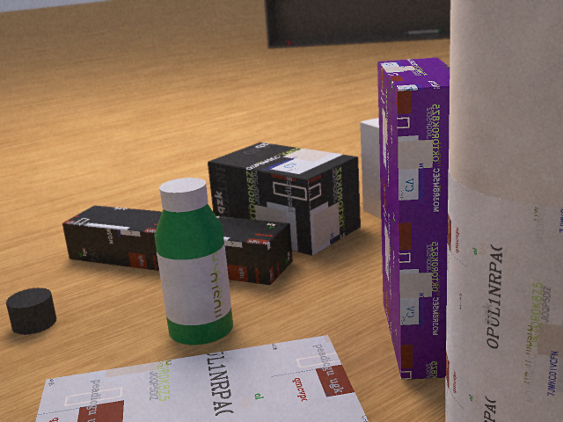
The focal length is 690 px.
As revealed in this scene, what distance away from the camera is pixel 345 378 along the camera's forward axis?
391mm

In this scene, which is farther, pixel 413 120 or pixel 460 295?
pixel 413 120

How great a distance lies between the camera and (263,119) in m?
1.078

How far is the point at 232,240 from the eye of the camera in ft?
1.767

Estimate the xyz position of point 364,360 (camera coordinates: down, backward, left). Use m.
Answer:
(0.093, -0.433, -0.052)

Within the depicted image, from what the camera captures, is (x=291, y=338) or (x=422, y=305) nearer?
(x=422, y=305)

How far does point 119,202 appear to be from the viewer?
29.61 inches

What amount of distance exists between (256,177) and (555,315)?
376mm

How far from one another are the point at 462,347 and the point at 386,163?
16.1 centimetres

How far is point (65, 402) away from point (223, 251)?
0.440ft

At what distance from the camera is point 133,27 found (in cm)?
273.6

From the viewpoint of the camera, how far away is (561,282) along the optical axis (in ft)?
0.794

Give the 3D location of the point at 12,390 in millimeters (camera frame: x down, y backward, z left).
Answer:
(111, -430, 166)

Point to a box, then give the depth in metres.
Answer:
(289, 192), 0.578 metres

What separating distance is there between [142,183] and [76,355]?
373 millimetres

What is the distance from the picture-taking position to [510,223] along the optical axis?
0.803ft

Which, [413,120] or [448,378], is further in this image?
[413,120]

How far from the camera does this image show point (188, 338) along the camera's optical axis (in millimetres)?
464

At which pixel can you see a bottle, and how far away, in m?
(193,265), 0.444 m
